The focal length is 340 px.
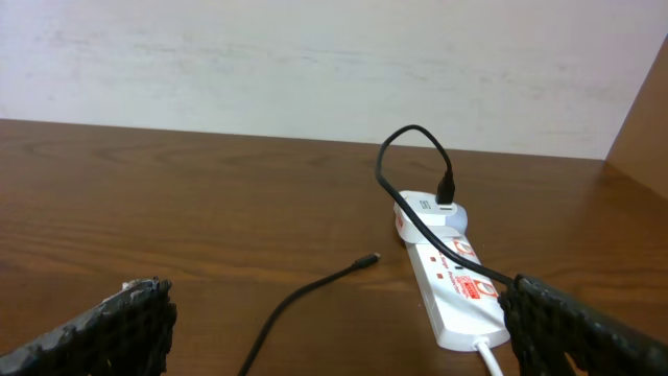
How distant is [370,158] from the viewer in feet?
1.86

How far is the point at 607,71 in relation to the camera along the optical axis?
22.22 inches

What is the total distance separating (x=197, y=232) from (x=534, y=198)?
45.7 centimetres

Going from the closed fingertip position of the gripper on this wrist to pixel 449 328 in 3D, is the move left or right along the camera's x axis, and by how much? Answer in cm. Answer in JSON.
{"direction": "right", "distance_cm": 9.3}

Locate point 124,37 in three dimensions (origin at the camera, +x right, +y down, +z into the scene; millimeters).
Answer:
(-324, -235, 528)

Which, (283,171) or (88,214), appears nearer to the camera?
(88,214)

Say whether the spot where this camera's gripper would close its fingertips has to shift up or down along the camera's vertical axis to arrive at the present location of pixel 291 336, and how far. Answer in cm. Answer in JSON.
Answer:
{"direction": "down", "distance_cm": 8.7}

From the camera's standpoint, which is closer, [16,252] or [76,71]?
[16,252]

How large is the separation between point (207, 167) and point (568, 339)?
49.7 cm

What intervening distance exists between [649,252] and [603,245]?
0.05 metres

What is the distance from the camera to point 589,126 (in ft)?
2.01

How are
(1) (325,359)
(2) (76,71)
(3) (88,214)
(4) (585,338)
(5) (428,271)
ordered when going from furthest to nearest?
(2) (76,71) > (3) (88,214) > (5) (428,271) > (1) (325,359) > (4) (585,338)

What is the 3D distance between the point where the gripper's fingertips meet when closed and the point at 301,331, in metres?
0.20

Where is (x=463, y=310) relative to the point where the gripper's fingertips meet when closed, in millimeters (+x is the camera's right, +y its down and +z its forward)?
(109, 67, 181)

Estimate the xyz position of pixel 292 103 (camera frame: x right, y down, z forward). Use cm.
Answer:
(-6.5, -14.2, 58.4)

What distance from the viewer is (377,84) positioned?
0.57m

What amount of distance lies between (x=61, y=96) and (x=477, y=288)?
0.70 m

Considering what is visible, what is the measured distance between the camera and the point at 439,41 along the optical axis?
53.8cm

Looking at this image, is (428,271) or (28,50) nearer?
(428,271)

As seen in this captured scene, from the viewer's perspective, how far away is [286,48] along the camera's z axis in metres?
0.54

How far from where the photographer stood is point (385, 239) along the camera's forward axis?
38.7cm

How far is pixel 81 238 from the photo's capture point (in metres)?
0.36

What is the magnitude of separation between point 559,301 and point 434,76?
1.798 ft

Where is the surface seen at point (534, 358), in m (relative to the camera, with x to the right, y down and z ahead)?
(0.051, 0.043, 0.084)

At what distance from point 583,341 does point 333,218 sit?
35.2 cm

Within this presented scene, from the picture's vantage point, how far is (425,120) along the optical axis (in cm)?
60.2

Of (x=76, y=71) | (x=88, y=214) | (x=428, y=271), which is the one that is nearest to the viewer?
(x=428, y=271)
